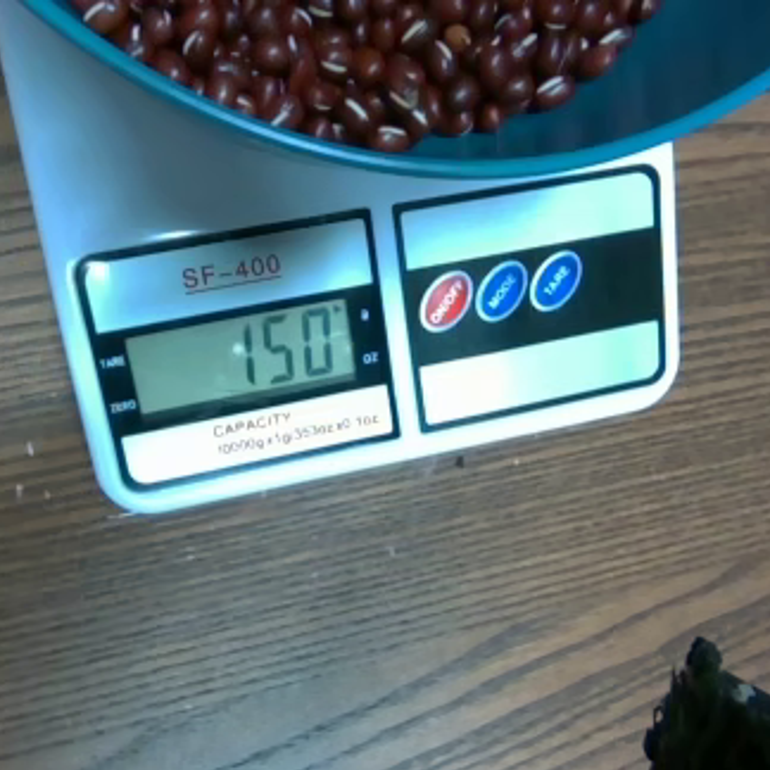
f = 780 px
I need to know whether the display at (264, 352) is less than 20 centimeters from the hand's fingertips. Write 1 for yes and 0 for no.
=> 1
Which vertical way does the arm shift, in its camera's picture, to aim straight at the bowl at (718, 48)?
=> up
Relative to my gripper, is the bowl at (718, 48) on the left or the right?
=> right
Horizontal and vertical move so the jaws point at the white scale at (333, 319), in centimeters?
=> right by 0.5, up by 1.4
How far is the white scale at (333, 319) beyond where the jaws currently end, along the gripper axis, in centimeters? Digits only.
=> 10.7
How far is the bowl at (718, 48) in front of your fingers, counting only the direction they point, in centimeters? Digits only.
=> 6.2
